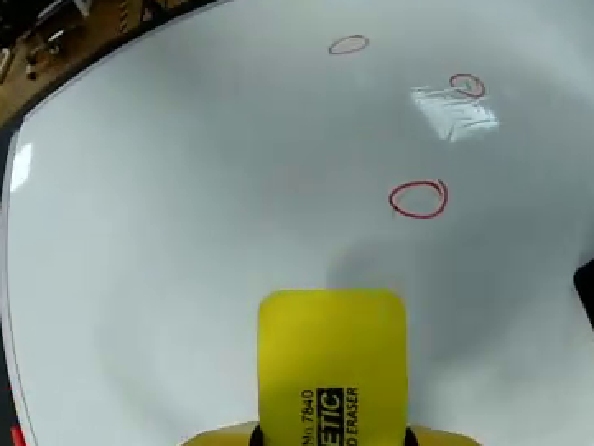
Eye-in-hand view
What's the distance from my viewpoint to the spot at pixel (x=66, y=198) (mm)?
259
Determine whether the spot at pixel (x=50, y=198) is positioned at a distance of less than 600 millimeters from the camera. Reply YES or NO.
YES
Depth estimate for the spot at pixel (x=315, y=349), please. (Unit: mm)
94
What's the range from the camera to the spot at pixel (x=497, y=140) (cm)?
21.6
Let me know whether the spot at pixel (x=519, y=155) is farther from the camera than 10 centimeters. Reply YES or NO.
YES
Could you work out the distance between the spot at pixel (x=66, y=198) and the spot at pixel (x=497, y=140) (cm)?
35.0
